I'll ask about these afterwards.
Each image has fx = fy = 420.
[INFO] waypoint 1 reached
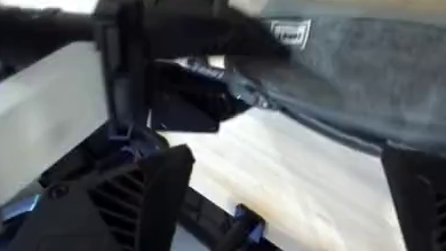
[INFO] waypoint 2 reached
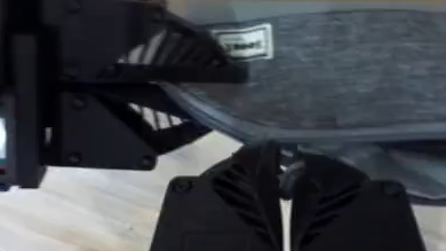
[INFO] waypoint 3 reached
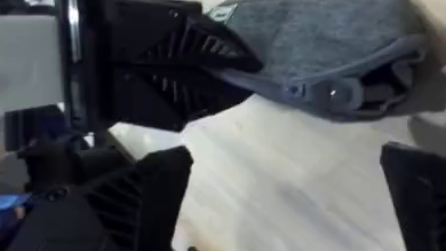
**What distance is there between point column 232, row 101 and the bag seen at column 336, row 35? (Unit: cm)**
That's roughly 8.8 cm.

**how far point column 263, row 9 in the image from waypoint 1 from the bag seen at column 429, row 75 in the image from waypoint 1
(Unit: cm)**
That's roughly 15.0 cm.

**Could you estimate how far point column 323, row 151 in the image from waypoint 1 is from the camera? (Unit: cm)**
The camera is 41.7 cm from point column 323, row 151 in the image from waypoint 1.

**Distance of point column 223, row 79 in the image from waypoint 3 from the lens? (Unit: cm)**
Roughly 29.1 cm from the viewpoint.

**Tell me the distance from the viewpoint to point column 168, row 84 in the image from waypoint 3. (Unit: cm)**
29.6 cm from the camera.

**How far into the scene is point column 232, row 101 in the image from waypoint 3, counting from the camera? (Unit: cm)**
Around 29.7 cm.

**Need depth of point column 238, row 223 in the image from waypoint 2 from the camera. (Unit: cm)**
That's 12.9 cm.

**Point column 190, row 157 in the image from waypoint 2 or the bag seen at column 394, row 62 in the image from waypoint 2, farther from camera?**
Point column 190, row 157 in the image from waypoint 2 is the farther one.

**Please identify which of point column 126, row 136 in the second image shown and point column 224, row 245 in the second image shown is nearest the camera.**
point column 224, row 245 in the second image shown

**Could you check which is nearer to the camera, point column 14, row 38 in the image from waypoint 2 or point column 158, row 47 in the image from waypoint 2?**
Point column 14, row 38 in the image from waypoint 2 is the nearer one.

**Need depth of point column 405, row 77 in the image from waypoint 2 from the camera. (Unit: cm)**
Point column 405, row 77 in the image from waypoint 2 sits about 21.3 cm away.

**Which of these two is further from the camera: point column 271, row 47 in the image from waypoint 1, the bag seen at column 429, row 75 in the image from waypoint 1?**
Looks like point column 271, row 47 in the image from waypoint 1.

